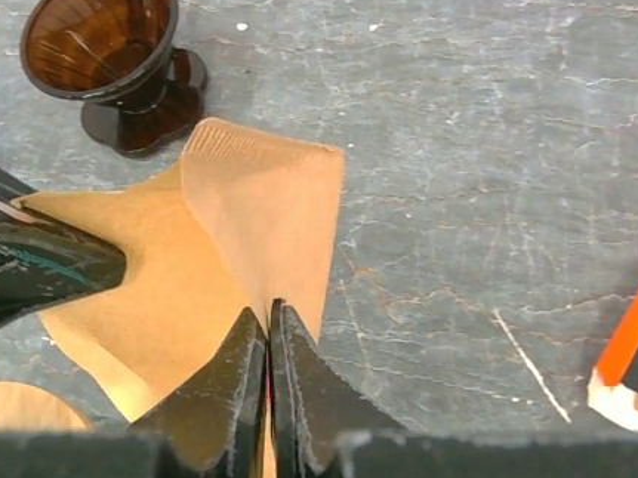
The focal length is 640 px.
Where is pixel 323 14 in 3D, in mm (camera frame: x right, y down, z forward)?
(3, -164, 468)

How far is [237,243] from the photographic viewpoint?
0.143m

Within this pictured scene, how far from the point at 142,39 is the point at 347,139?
161mm

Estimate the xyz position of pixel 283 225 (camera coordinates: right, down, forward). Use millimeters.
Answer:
(-8, -3, 148)

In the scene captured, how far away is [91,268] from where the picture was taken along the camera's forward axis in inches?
6.23

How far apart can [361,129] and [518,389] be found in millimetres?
188

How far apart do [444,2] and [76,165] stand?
0.285 metres

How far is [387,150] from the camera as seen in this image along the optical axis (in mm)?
416

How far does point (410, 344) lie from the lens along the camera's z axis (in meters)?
0.365

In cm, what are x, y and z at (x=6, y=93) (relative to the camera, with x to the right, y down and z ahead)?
(-24.6, -11.4, 48.8)

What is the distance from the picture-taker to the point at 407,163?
1.345 ft

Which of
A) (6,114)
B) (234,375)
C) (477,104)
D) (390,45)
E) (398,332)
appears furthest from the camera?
(6,114)

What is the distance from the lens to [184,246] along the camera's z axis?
0.157 meters

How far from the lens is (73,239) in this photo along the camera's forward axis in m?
0.153

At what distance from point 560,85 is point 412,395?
21.8cm

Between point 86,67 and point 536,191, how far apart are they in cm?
30.7

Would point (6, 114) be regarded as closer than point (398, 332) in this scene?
No

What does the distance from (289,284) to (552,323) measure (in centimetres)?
25.1

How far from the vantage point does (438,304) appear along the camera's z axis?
1.219 ft

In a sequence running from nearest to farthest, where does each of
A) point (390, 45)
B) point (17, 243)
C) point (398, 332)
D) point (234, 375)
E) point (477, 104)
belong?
point (234, 375) < point (17, 243) < point (398, 332) < point (477, 104) < point (390, 45)

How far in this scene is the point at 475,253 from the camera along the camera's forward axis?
38.0 cm

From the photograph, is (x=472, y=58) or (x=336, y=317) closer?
(x=336, y=317)

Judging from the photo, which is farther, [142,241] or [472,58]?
[472,58]
